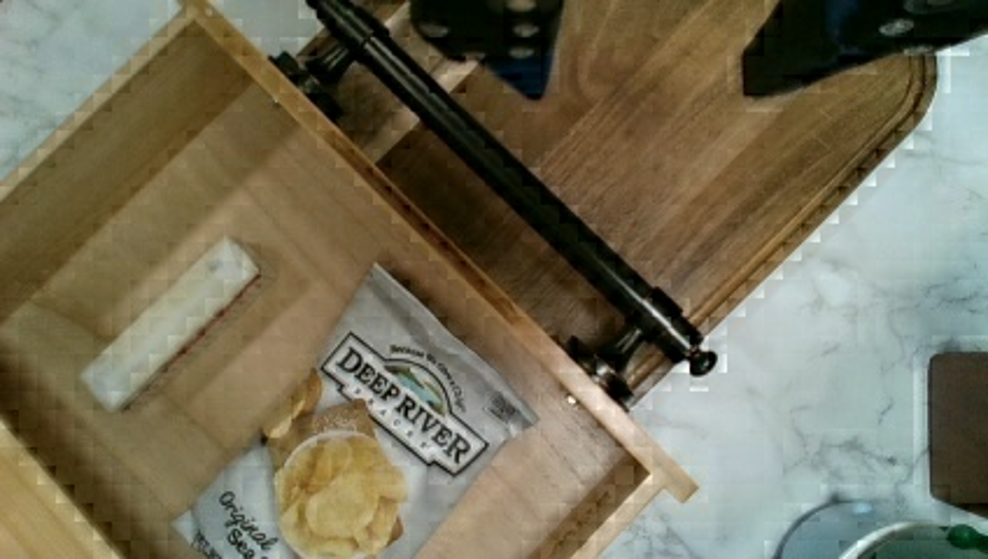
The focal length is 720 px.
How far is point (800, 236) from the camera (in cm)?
44.3
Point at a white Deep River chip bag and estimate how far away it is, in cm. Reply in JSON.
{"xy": [371, 455], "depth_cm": 39.1}
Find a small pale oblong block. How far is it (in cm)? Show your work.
Location: (171, 324)
Edges: (94, 397), (246, 249)
Apparent span = √((246 - 94)² + (397 - 249)²) = 212 px
True span ≈ 11.7 cm
Depth = focal length × true span / apparent span = 720 × 11.7 / 212 = 39.7 cm
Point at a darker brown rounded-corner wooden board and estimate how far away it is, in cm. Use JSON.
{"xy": [723, 173], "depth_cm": 45.0}
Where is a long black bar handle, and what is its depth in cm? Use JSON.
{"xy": [513, 187], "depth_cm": 38.6}
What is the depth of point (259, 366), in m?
0.438
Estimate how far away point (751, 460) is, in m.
0.432
